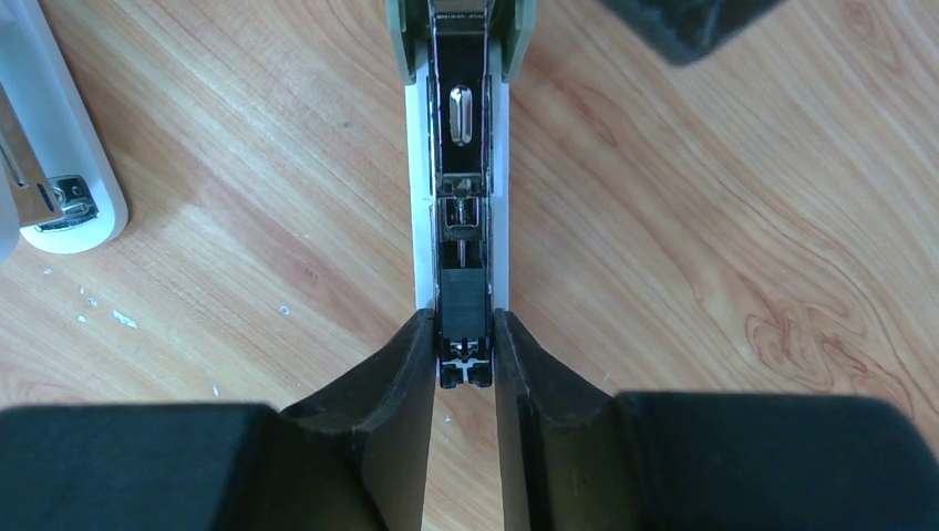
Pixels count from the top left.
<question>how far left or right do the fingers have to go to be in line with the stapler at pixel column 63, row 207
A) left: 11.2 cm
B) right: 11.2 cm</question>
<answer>A)</answer>
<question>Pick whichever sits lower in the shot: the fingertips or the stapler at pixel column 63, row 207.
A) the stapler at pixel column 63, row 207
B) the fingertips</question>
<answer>B)</answer>
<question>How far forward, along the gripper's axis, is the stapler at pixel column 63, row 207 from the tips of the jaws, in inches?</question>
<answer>0.7 in.</answer>
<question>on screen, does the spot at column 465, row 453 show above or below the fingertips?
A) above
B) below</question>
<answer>B)</answer>
